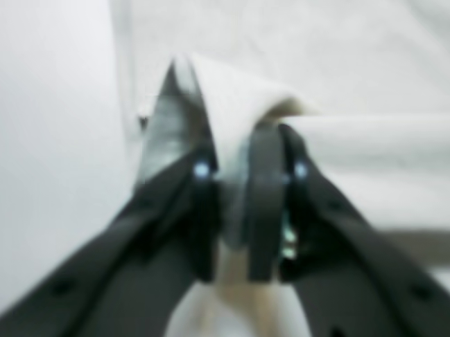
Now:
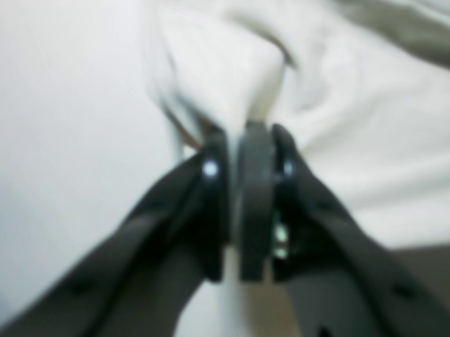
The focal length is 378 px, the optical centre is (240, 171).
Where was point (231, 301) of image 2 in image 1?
hidden
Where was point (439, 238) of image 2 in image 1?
hidden
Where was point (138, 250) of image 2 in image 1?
on the gripper
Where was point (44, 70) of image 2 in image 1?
out of view
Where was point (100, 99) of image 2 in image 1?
out of view
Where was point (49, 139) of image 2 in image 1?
out of view
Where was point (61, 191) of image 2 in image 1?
out of view
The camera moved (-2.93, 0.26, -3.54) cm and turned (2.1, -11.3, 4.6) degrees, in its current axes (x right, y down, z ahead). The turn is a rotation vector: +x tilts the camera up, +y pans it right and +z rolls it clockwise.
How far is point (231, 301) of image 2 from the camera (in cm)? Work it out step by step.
Same point in image 1: hidden, so can't triangulate
Depth ~ 20.6 cm
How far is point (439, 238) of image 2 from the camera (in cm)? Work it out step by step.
Same point in image 1: hidden, so can't triangulate
Depth ~ 17.0 cm
